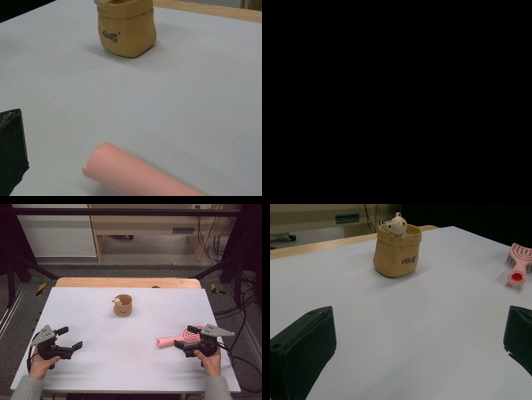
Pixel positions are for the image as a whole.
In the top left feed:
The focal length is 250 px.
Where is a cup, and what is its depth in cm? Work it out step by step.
Pixel: (126, 20)
Endpoints: (98, 17), (153, 12)
Span in the image = sqrt((153 - 98)^2 + (17 - 12)^2) = 55 px
Real span: about 7.3 cm
Depth = focal length * real span / span in the image = 250 * 7.3 / 55 = 33.2 cm
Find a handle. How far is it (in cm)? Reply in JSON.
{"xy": [151, 184], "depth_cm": 16.4}
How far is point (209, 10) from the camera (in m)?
0.46
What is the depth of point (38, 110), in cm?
29.2
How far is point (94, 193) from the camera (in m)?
0.19
